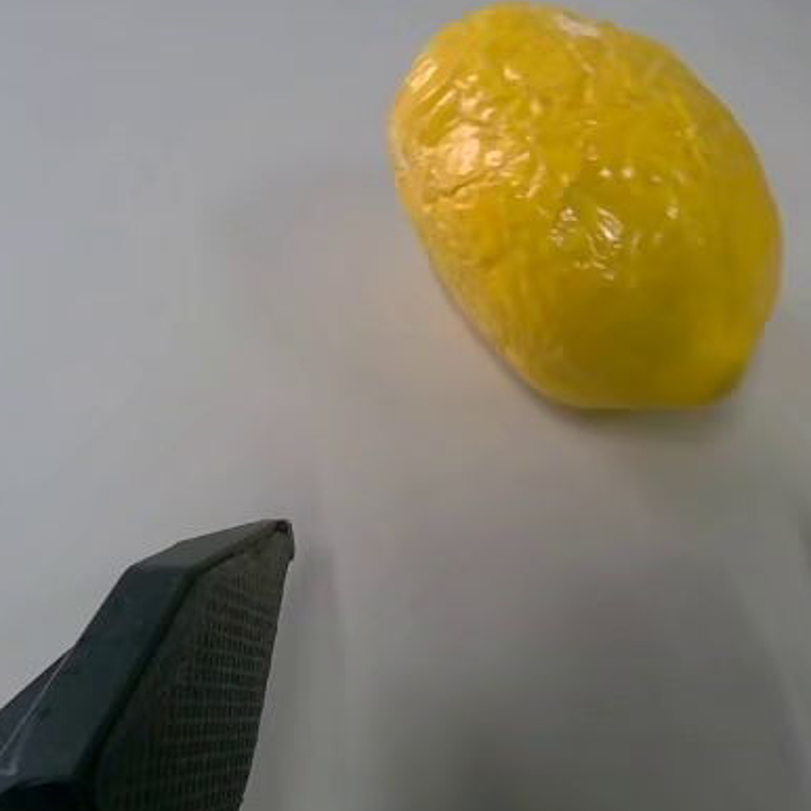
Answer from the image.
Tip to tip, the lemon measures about 7cm.
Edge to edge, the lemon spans 5cm.
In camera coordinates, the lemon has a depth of 11cm.
